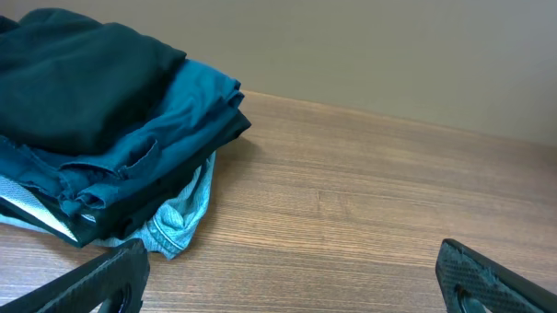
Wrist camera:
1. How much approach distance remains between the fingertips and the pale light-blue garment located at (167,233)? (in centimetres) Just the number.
12.6
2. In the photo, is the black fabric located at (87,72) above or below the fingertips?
above
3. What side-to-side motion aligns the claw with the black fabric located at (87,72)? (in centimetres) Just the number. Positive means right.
-18.9
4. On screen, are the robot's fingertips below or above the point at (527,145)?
below
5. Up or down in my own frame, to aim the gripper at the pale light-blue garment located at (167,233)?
down
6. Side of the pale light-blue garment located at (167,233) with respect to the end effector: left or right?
left
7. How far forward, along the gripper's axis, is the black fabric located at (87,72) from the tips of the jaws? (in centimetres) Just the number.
20.0
